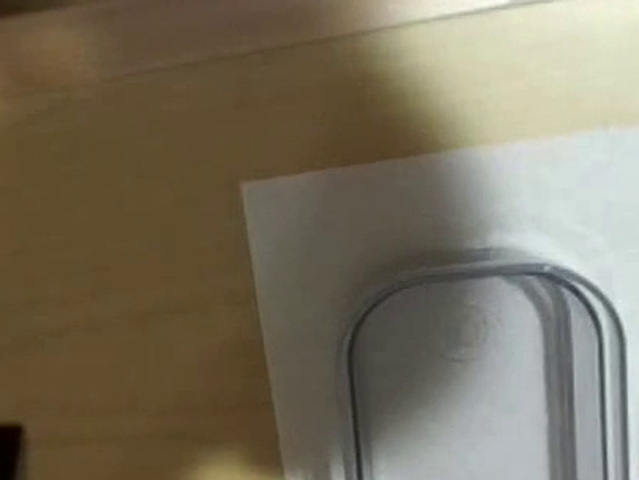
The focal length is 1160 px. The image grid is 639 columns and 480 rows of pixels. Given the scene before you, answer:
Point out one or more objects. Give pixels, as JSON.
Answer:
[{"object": "narrow clear container", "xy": [606, 417]}]

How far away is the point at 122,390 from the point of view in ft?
1.322

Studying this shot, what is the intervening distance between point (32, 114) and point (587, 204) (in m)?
0.182

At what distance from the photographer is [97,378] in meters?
0.402

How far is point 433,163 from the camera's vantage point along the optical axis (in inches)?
15.24

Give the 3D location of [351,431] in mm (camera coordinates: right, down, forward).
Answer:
(10, 67, 403)

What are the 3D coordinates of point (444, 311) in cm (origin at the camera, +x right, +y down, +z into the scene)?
(4.0, 2.4, 39.5)

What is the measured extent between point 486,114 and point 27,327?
0.169 meters

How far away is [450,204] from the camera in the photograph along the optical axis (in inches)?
15.32

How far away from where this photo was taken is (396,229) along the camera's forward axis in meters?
0.391

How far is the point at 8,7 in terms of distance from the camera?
1.135m

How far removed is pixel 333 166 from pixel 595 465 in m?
0.133

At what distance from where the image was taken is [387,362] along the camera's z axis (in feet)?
1.309

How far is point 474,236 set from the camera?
391mm

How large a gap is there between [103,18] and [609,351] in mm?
198
